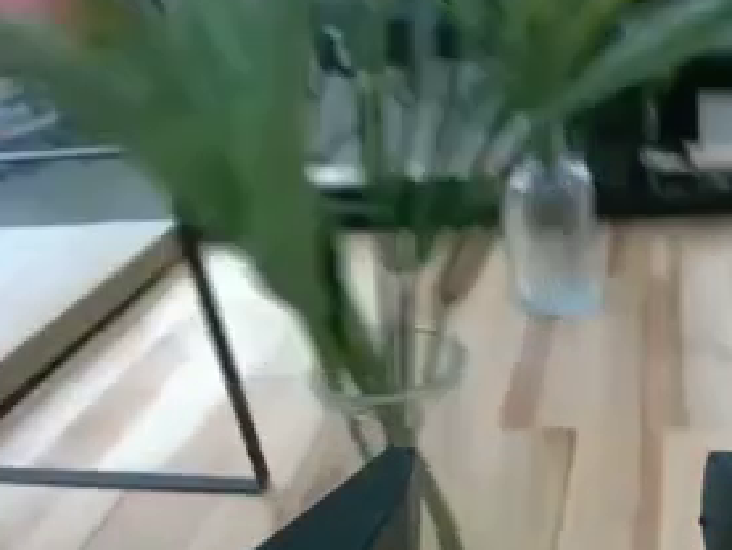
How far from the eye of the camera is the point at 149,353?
2.089 feet

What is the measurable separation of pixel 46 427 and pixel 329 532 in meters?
0.528

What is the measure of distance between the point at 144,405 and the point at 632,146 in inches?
15.84

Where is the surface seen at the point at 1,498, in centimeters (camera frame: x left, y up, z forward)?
(20.2, -12.6, 50.2)

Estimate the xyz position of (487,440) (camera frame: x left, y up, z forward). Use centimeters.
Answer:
(-6.7, -9.0, 45.8)

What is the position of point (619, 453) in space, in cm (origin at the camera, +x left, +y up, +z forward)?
(-13.0, -9.1, 42.0)

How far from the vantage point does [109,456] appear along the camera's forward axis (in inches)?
20.57

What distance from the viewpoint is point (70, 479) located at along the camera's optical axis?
511 millimetres

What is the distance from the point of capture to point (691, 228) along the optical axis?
64.5 centimetres

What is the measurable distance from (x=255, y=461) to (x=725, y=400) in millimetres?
255

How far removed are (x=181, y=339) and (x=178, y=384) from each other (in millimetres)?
65

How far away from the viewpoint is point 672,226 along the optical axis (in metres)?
0.652

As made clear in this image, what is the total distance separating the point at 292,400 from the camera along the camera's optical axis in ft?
1.797

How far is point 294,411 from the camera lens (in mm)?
535

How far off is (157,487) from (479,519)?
18.8 centimetres

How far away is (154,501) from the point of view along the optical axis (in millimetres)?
480

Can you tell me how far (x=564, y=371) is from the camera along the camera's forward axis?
0.500 metres
